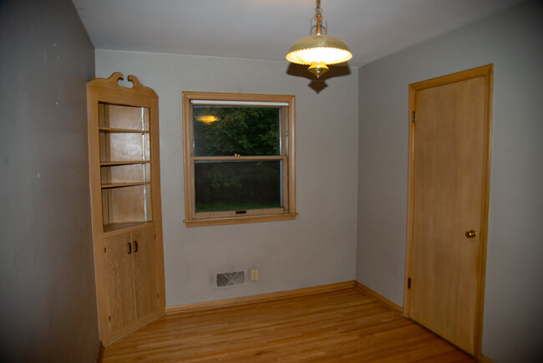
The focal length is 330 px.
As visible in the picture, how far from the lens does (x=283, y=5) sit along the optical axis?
88.5 inches

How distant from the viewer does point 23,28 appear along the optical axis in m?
1.37

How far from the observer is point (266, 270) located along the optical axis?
3.79 meters

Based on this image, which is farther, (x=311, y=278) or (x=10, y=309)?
(x=311, y=278)

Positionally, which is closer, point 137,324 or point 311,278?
point 137,324

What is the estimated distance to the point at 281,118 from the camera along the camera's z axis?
12.5 feet

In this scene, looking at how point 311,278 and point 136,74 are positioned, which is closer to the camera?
point 136,74

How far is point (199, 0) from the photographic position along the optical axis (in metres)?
2.15

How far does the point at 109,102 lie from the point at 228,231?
1.72 meters

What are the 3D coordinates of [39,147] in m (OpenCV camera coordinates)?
(-1.06, -0.15, 1.50)

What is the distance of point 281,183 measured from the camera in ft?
12.7

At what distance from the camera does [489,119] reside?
8.06 ft

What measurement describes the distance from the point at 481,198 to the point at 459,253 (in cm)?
52

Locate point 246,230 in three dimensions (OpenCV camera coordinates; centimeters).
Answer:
(-28, 55, 370)

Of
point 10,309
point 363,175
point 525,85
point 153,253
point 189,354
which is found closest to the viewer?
point 10,309

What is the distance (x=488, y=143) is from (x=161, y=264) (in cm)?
312

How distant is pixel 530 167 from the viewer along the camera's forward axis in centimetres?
221

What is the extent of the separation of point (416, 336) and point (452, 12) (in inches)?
107

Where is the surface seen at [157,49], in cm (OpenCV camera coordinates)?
(-110, -127, 320)

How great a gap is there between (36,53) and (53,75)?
0.29m

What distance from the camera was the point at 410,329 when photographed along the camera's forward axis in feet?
10.3

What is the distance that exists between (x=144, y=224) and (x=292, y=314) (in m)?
1.77

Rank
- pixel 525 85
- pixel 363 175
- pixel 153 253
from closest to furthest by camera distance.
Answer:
pixel 525 85 < pixel 153 253 < pixel 363 175
